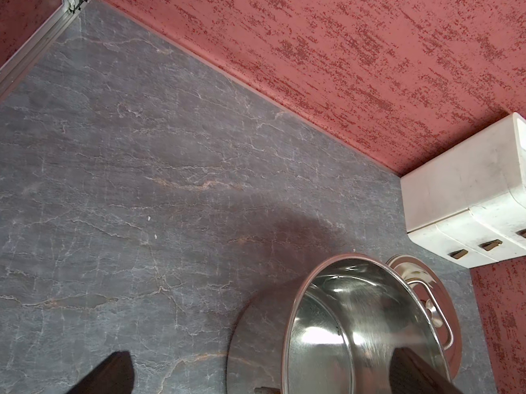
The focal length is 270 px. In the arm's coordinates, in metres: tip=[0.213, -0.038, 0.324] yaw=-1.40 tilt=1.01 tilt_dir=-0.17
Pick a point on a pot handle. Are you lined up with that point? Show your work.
Pot handle: pixel (265, 392)
Where the gripper would land if it went straight down: (147, 356)
Offset right in the picture ≈ 0.099 m
Offset up in the picture ≈ -0.030 m
Picture right, in the arm's axes = (cos(yaw), sin(yaw)) = (cos(-1.40), sin(-1.40)) = (0.170, -0.985)
Picture up, in the arm's axes = (-sin(yaw), cos(yaw)) = (0.985, 0.170)
Move = offset right × picture right + offset up × picture up = 0.099 × (0.170, -0.985) + (-0.030) × (0.985, 0.170) = (-0.013, -0.103) m
New position = tip + move = (0.213, -0.038) + (-0.013, -0.103) = (0.200, -0.141) m
Length of the move = √((-0.013)² + (-0.103)²) = 0.104 m
Lined up (within 0.02 m)? 0.104 ≥ 0.02, so no
